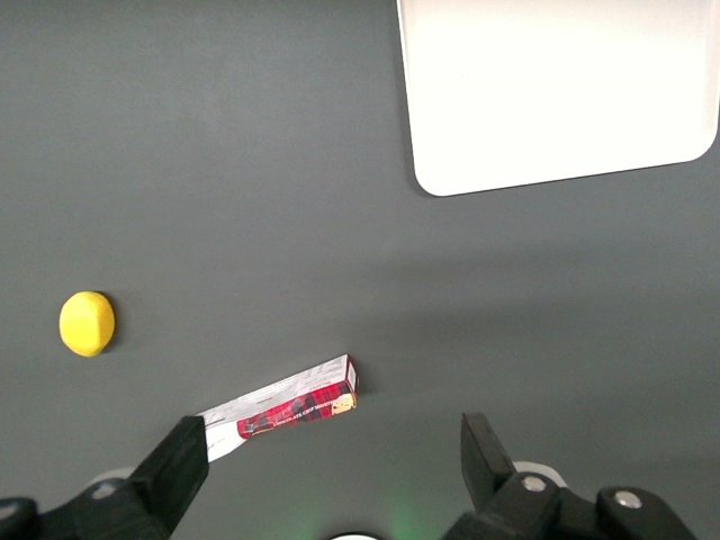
What depth would a depth sensor at the camera report for point (33, 320)?
A. 33.2 centimeters B. 57.6 centimeters
Answer:
B
Give me the depth of the yellow ball at (87, 322).
A. 17.5 centimeters B. 31.3 centimeters C. 100.3 centimeters D. 56.0 centimeters
Answer:
D
Say the depth of point (87, 417).
A. 104.1 centimeters B. 61.1 centimeters
Answer:
B
Point (356, 253) is how far from the camera?
A. 246.0 centimeters B. 56.6 centimeters C. 118.0 centimeters D. 513.2 centimeters
Answer:
B
